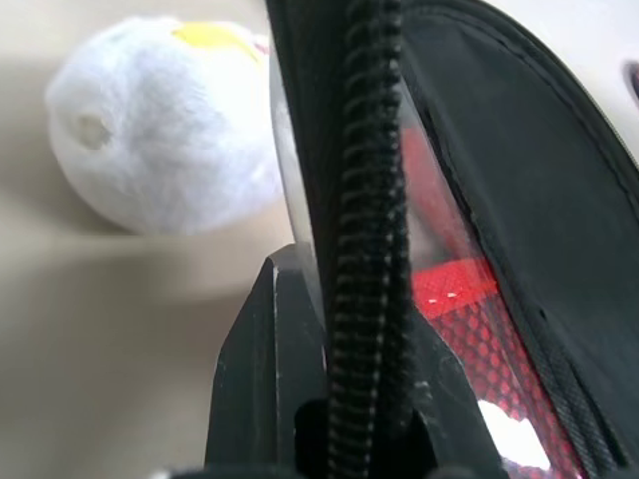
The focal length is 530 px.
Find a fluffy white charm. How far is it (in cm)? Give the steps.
Location: (160, 121)
Edges: (151, 20), (172, 231)
Size in pixels = sqrt((172 - 151)^2 + (231 - 20)^2) = 212 px
Physical size: about 5.1 cm
Distance from the camera = focal length * physical size / size in pixels = 530 * 5.1 / 212 = 12.8 cm
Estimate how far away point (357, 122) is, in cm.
5.3
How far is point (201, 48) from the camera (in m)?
0.12
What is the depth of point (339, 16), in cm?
5.0
